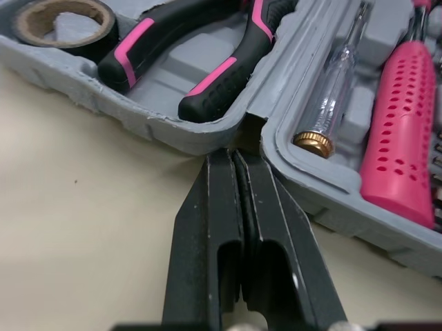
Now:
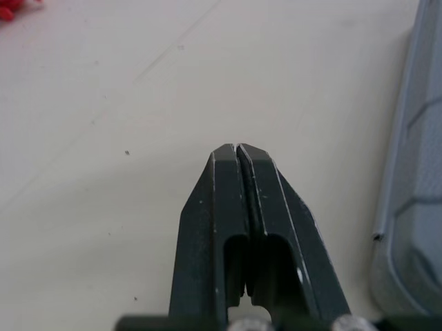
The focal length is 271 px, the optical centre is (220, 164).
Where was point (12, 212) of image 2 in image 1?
out of view
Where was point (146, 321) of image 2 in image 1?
on the gripper
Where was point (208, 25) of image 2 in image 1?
out of view
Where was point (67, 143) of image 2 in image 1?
out of view
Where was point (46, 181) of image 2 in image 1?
out of view
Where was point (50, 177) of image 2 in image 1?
out of view
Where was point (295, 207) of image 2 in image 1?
on the gripper
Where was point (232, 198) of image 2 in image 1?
on the gripper
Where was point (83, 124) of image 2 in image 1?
out of view
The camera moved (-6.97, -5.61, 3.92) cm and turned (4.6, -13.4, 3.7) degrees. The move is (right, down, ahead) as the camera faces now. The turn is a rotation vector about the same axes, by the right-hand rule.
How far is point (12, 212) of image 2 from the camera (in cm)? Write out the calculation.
In image 1: out of view, so can't triangulate
Estimated depth ≈ 13.9 cm
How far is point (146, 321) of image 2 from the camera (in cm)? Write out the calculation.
In image 1: it moves with the camera, so can't triangulate
Estimated depth ≈ 4.8 cm
